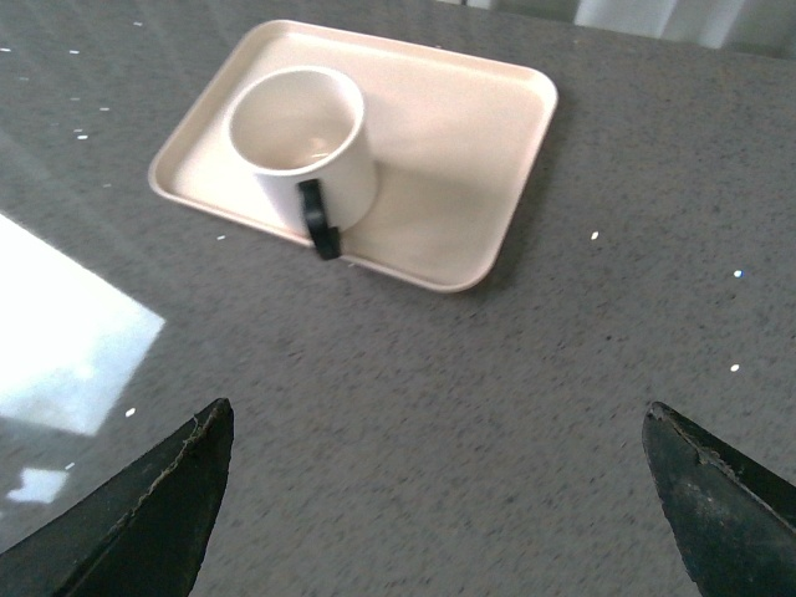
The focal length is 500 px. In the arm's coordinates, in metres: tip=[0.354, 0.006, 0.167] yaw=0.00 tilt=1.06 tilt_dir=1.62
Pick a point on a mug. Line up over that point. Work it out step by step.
Mug: at (296, 121)
Where the gripper would land: (440, 532)
Error right in the picture ≈ -0.100 m
Error up in the picture ≈ 0.273 m
Picture right, in the arm's axes = (cos(yaw), sin(yaw)) = (cos(0.00), sin(0.00)) = (1.000, 0.000)
Picture up, in the arm's axes = (-sin(yaw), cos(yaw)) = (0.000, 1.000)
Move = error right × picture right + error up × picture up = -0.100 × (1.000, 0.000) + 0.273 × (0.000, 1.000) = (-0.100, 0.273) m
Target = tip + move = (0.354, 0.006) + (-0.100, 0.273) = (0.254, 0.279) m
Length of the move = √((-0.100)² + 0.273²) = 0.291 m
Lined up already (within 0.02 m)? 0.291 ≥ 0.02, so no
